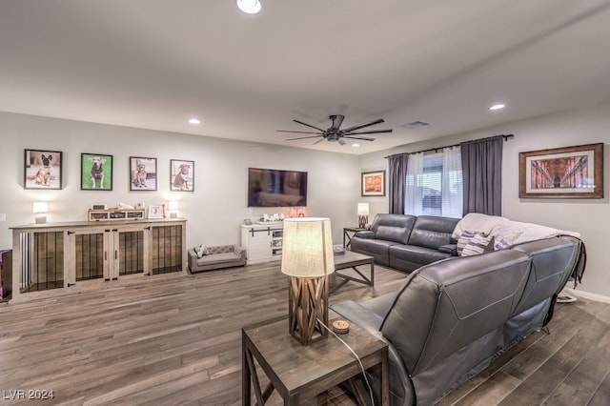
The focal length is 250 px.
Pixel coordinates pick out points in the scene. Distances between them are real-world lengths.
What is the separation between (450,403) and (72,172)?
18.1ft

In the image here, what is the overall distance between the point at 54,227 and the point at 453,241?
19.6 feet

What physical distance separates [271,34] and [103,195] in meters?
4.06

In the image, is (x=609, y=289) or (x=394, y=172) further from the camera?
(x=394, y=172)

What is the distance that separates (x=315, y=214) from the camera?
6.35 metres

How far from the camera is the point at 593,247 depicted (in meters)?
3.34

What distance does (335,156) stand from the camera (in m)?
6.66

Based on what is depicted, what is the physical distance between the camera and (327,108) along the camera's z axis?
11.2ft

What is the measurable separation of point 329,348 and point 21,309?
3.92 meters

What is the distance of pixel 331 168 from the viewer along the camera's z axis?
6.62 meters

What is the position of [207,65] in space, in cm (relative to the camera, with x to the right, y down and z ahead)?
(-91, -128, 237)

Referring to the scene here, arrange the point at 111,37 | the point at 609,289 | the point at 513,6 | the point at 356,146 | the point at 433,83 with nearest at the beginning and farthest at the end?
the point at 513,6 → the point at 111,37 → the point at 433,83 → the point at 609,289 → the point at 356,146

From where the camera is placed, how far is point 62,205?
3998 millimetres

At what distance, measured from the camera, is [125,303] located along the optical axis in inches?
125

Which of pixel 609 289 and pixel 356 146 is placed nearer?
pixel 609 289

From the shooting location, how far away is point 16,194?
12.3 ft

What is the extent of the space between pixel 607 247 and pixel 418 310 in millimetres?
3845

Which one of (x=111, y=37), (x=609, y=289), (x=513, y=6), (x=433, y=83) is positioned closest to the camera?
(x=513, y=6)

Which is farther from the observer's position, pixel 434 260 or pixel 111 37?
pixel 434 260

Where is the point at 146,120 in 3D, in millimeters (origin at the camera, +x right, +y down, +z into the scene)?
(-2512, -1305, 4031)

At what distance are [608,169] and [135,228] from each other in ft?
21.6

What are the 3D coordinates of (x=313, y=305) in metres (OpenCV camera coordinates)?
(0.04, 0.54, 1.34)

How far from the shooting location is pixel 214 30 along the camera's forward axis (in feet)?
6.14
